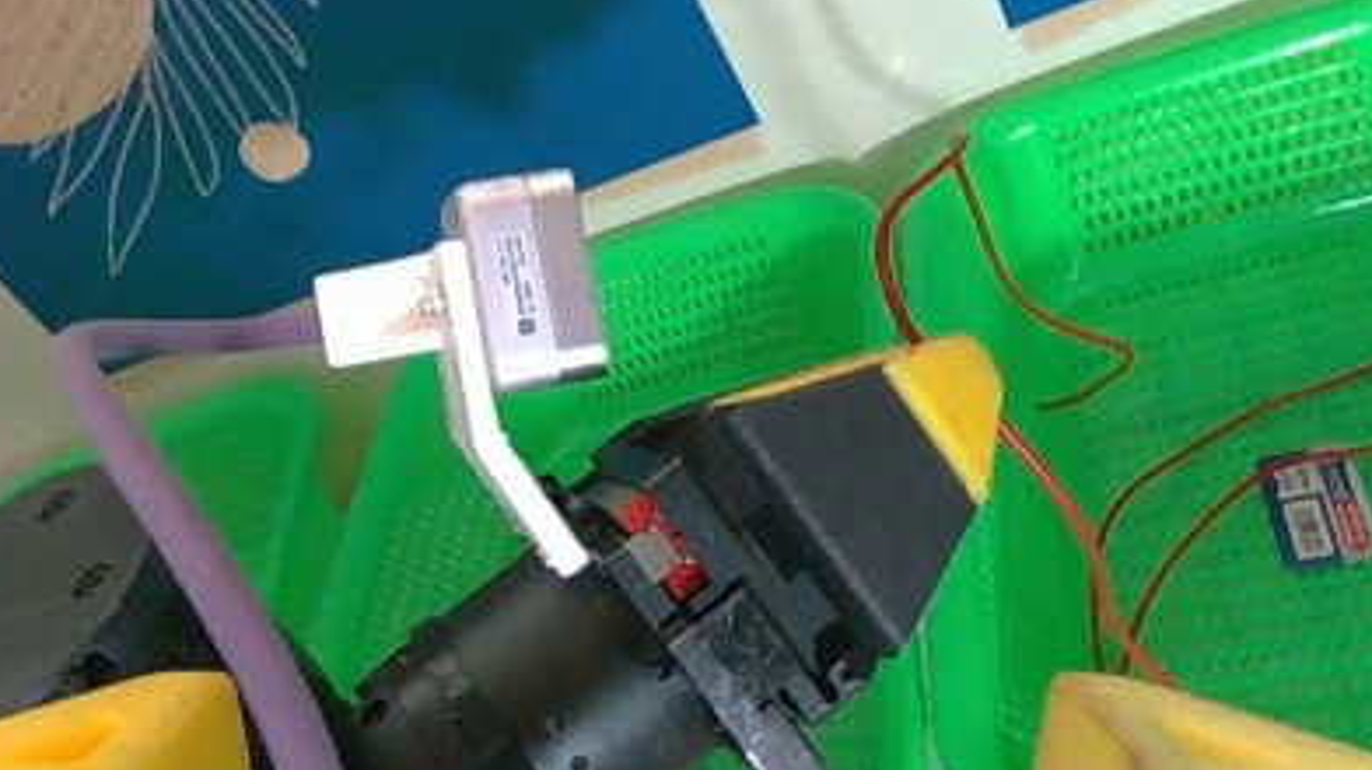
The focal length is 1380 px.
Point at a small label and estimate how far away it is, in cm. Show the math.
Location: (1317, 495)
Edge pixels: (1273, 520), (1369, 501)
Apparent size = √((1369 - 1273)² + (520 - 501)²) = 98 px
Actual size ≈ 3.5 cm
Distance = focal length · actual size / apparent size = 1380 · 3.5 / 98 = 49.3 cm
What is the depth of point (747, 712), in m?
0.245
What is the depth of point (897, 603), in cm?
27.3
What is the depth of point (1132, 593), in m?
0.535
